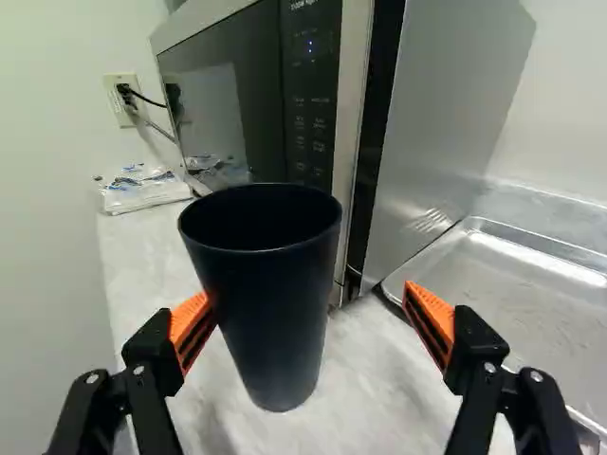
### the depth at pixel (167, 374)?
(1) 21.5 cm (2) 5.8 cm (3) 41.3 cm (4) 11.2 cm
4

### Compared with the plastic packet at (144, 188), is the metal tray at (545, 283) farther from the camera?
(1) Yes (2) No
2

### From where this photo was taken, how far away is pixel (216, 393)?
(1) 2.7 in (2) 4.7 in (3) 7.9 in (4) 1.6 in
3

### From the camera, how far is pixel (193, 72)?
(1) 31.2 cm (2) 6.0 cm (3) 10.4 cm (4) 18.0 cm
1

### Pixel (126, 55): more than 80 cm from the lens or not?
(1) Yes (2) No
2

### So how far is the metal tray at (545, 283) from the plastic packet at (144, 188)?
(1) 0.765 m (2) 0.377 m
1

